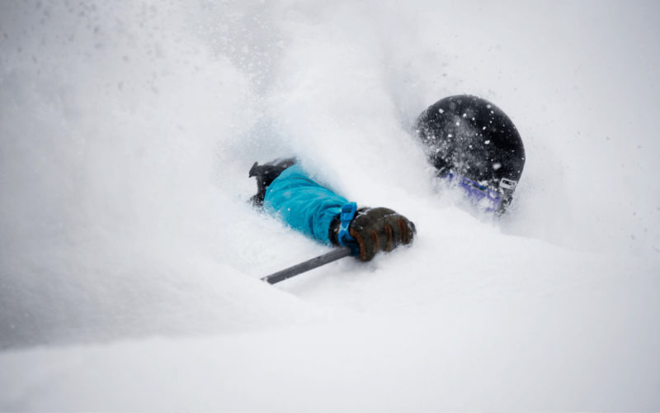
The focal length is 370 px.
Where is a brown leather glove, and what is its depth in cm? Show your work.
Location: (379, 230)
Edge pixels: (335, 234), (414, 228)
Size in pixels = √((414 - 335)² + (234 - 228)²) = 79 px
Real size ≈ 15.1 cm
Distance = focal length × real size / size in pixels = 370 × 15.1 / 79 = 70.7 cm
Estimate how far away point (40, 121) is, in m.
0.568
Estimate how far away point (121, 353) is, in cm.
40.2
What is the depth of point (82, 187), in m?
0.546
